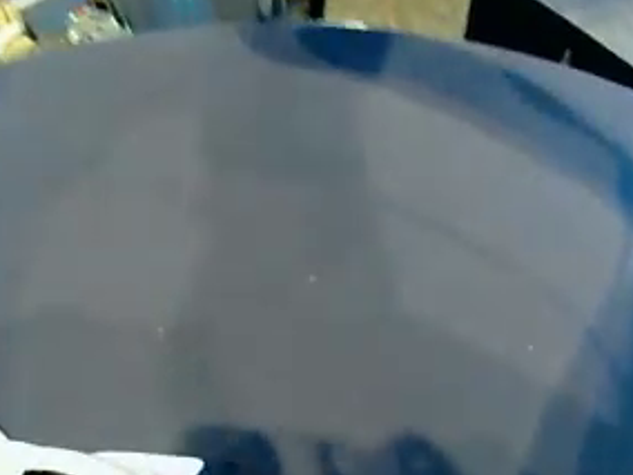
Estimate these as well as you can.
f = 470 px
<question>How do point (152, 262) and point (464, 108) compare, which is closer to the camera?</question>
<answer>Point (152, 262).</answer>
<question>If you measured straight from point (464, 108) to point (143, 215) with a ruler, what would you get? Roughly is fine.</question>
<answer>Approximately 29 cm.</answer>
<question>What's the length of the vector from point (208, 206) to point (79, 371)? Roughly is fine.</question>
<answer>Approximately 15 cm.</answer>
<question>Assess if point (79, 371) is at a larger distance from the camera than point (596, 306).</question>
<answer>No.</answer>
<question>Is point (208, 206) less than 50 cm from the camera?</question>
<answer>Yes.</answer>
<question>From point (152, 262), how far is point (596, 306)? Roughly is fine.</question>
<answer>Approximately 34 cm.</answer>
